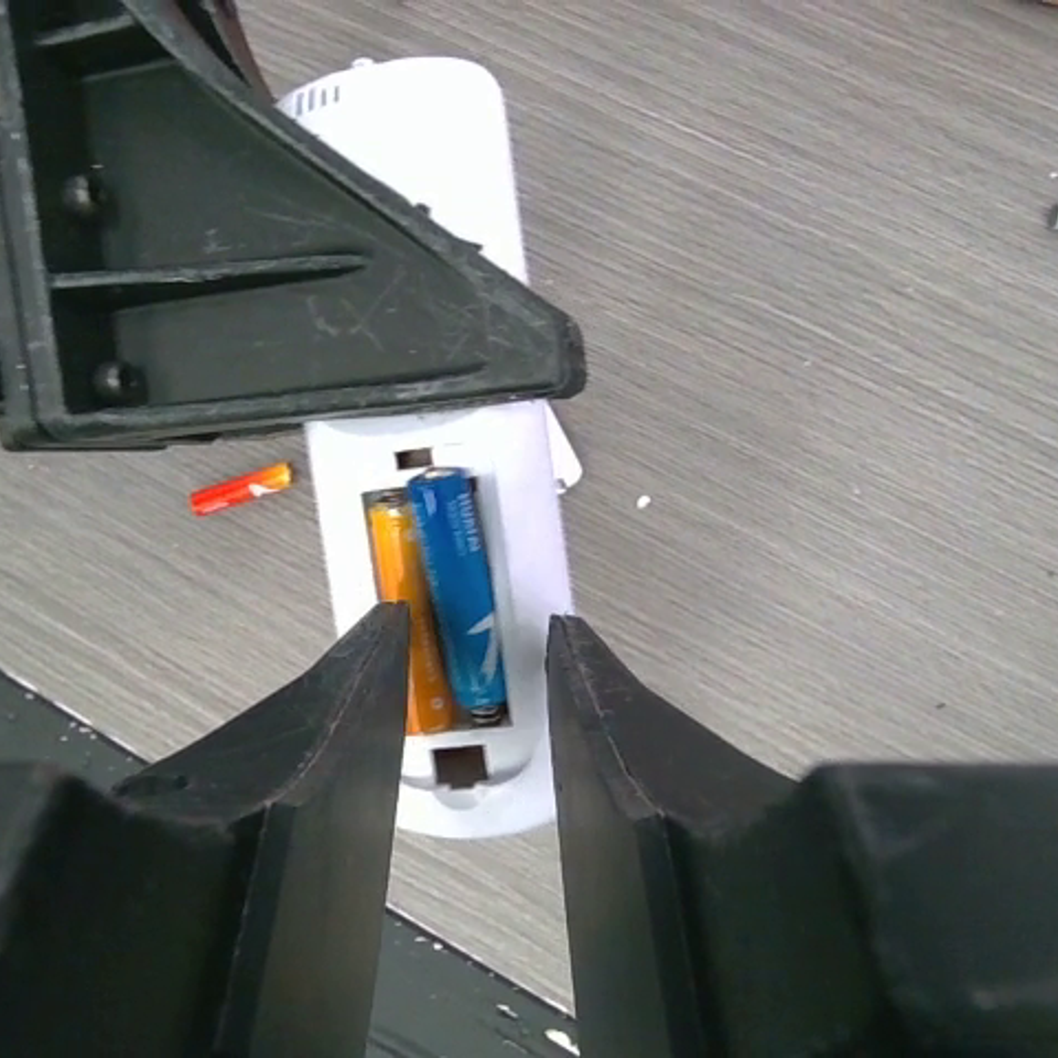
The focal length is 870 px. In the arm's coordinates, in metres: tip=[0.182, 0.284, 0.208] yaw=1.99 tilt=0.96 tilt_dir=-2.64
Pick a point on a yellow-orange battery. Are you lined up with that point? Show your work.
Yellow-orange battery: pixel (402, 578)
Where the gripper would land, going straight down: (474, 632)
Gap right in the image ≈ -0.012 m
Gap up in the image ≈ 0.010 m
Image right, in the arm's axes = (cos(yaw), sin(yaw)) = (cos(1.99), sin(1.99)) = (-0.407, 0.913)
Image up, in the arm's axes = (-sin(yaw), cos(yaw)) = (-0.913, -0.407)
Move = gap right · image right + gap up · image up = -0.012 · (-0.407, 0.913) + 0.010 · (-0.913, -0.407) = (-0.004, -0.015) m
New position = tip + move = (0.182, 0.284) + (-0.004, -0.015) = (0.178, 0.269) m
Length of the move = √((-0.004)² + (-0.015)²) = 0.016 m
Lined up (within 0.02 m)? 0.016 < 0.02, so yes
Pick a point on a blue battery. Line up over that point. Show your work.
Blue battery: pixel (439, 494)
Where the gripper would land, going straight down: (474, 632)
Gap right in the image ≈ -0.005 m
Gap up in the image ≈ 0.024 m
Image right, in the arm's axes = (cos(yaw), sin(yaw)) = (cos(1.99), sin(1.99)) = (-0.407, 0.913)
Image up, in the arm's axes = (-sin(yaw), cos(yaw)) = (-0.913, -0.407)
Move = gap right · image right + gap up · image up = -0.005 · (-0.407, 0.913) + 0.024 · (-0.913, -0.407) = (-0.020, -0.014) m
New position = tip + move = (0.182, 0.284) + (-0.020, -0.014) = (0.162, 0.270) m
Length of the move = √((-0.020)² + (-0.014)²) = 0.024 m
Lined up before the move (within 0.02 m)? 0.024 ≥ 0.02, so no
